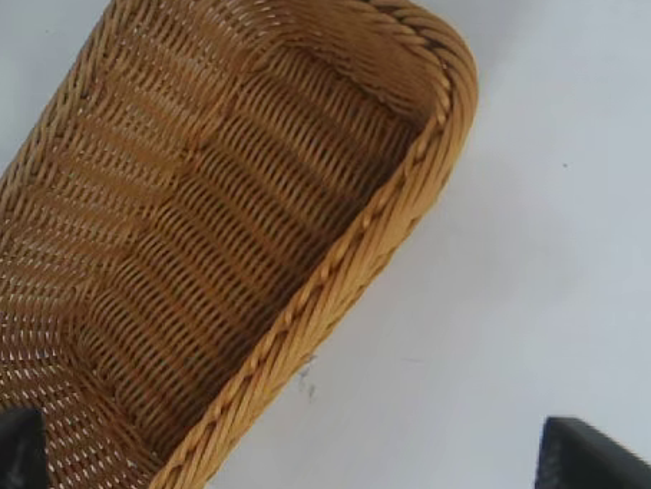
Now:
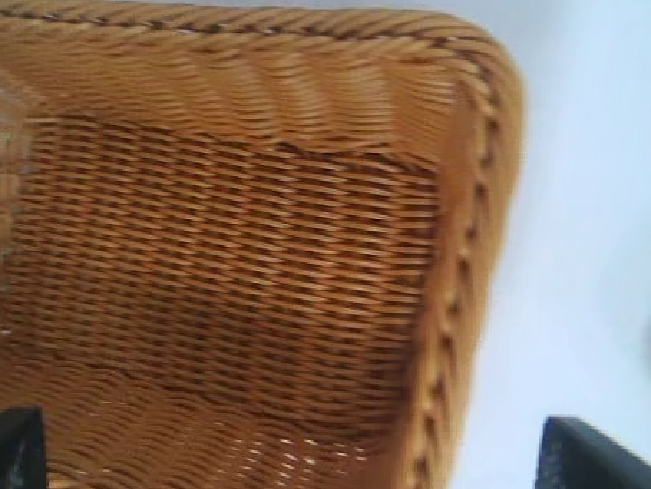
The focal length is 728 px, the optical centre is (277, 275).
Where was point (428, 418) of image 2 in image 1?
out of view
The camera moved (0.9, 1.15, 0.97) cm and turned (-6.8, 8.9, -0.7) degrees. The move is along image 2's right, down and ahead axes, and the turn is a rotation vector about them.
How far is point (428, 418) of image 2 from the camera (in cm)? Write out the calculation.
Match in image 1: out of view, so can't triangulate
Depth by eye: about 21.8 cm
